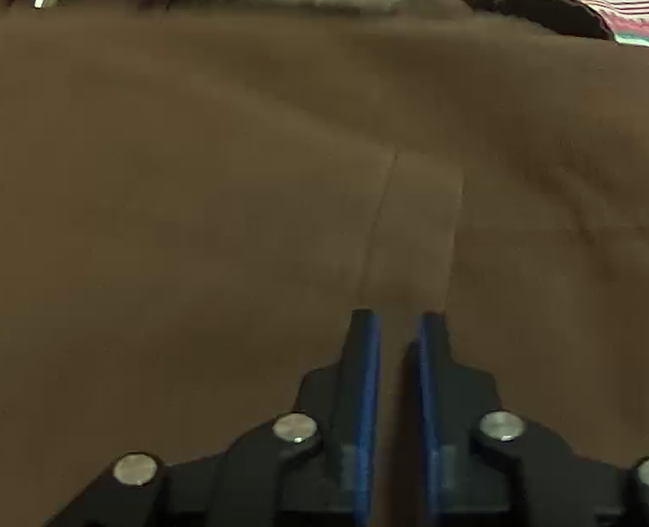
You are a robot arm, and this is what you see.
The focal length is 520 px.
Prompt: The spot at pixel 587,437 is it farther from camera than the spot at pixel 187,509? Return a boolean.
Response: True

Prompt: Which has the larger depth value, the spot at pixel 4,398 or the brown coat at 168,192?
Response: The brown coat at 168,192.

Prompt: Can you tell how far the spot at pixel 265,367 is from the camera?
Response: 140 millimeters.

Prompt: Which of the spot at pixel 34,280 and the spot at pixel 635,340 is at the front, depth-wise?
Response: The spot at pixel 34,280.

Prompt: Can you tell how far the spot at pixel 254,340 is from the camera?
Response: 143 millimeters.

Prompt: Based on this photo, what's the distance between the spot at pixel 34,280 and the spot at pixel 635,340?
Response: 204 millimeters.

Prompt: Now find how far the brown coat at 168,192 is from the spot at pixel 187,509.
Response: 107 millimeters.

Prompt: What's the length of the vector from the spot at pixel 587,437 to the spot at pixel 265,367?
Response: 104 millimeters.

